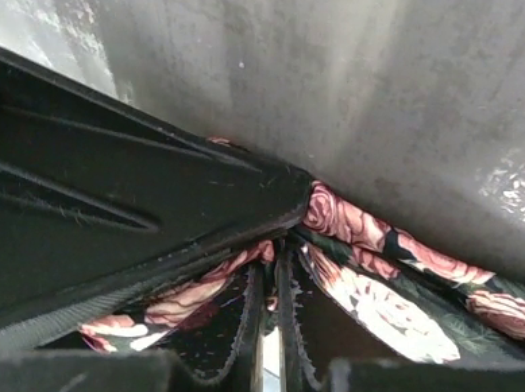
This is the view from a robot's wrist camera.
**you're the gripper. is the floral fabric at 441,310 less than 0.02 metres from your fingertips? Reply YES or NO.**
NO.

